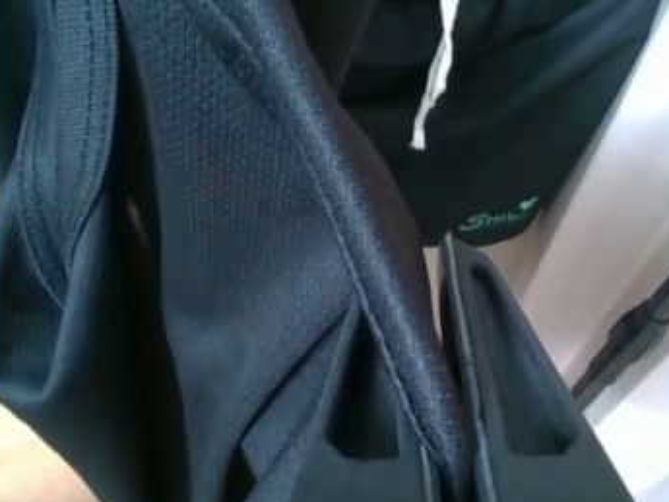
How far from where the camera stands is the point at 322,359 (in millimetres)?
123

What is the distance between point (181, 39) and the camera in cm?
11.1

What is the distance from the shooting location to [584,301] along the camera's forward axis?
799 millimetres

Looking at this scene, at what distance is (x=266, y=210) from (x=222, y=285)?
0.024 m

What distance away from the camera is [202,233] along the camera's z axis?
0.432 feet

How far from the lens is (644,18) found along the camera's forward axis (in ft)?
1.726

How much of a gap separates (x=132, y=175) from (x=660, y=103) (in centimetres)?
56.4

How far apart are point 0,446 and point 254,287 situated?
1213 millimetres

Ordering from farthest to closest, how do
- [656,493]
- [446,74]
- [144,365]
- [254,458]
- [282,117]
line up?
[656,493]
[446,74]
[144,365]
[254,458]
[282,117]

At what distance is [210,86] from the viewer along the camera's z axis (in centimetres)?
11.3

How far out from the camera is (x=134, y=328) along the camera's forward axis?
0.527ft

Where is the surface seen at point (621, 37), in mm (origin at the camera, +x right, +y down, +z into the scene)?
(250, -186, 536)

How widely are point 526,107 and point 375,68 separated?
0.149 metres

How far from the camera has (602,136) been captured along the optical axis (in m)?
0.610

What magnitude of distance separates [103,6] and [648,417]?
0.804 meters

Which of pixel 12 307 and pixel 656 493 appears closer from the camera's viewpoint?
pixel 12 307

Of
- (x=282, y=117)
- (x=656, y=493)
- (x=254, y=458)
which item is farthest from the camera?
(x=656, y=493)

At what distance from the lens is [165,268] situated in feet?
0.467

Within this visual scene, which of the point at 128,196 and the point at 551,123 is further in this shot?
the point at 551,123

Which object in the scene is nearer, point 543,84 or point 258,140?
point 258,140

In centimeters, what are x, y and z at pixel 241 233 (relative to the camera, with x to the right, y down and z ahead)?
(-1.8, -0.3, 12.7)

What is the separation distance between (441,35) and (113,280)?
447 millimetres

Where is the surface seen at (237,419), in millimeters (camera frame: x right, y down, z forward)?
(-21, 37, 137)
